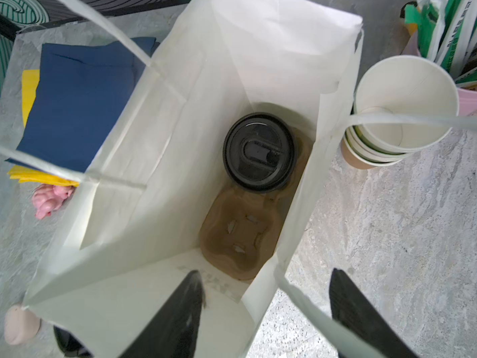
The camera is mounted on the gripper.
fingertips to the white paper carrier bag at (x=149, y=136) under 200 millimeters? Return a boolean.
Answer: True
